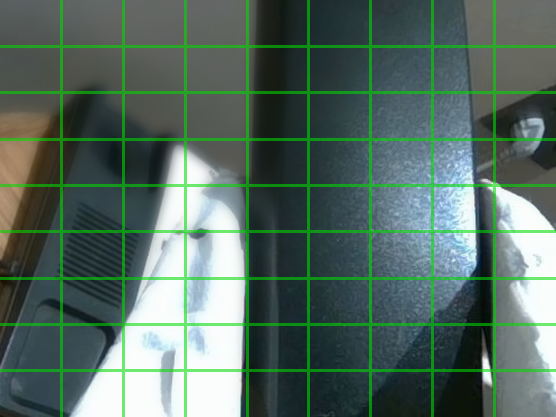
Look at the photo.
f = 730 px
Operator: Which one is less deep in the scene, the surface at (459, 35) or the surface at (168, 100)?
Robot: surface at (459, 35)
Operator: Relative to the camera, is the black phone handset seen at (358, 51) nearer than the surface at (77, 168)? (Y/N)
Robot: Y
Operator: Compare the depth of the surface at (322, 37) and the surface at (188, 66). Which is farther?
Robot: surface at (188, 66)
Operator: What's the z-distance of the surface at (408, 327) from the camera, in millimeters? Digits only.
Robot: 96
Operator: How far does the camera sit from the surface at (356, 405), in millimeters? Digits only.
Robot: 92
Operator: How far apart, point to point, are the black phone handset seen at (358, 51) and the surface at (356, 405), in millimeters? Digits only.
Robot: 52
